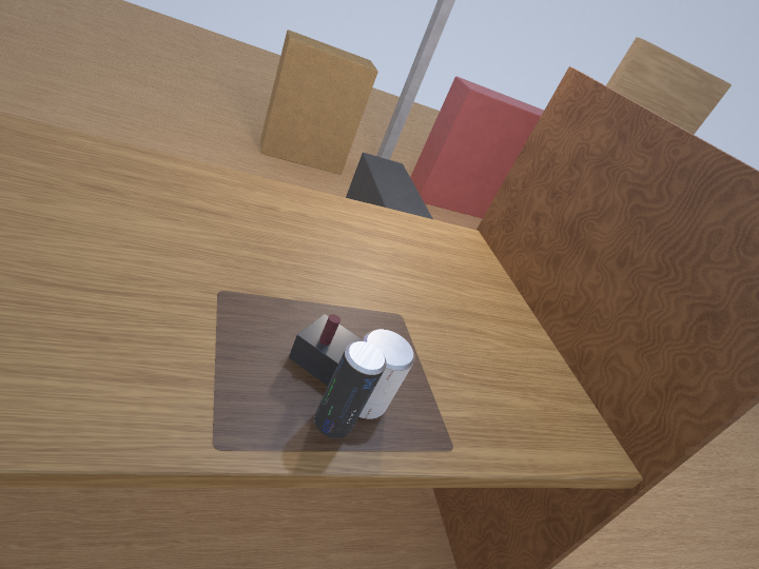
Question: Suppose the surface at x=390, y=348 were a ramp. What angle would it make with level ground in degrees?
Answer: 0

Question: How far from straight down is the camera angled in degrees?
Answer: 58

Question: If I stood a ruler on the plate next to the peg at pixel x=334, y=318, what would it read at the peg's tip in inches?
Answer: 1.8

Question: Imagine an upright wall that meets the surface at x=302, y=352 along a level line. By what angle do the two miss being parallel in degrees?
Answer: 0

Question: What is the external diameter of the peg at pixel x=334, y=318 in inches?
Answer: 0.7

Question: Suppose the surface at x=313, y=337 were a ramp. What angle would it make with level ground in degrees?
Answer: 2

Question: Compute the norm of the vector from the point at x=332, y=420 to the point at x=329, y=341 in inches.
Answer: 4.8

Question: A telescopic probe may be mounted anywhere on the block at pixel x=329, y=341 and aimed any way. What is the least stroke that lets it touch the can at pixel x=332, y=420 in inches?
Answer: 1.3

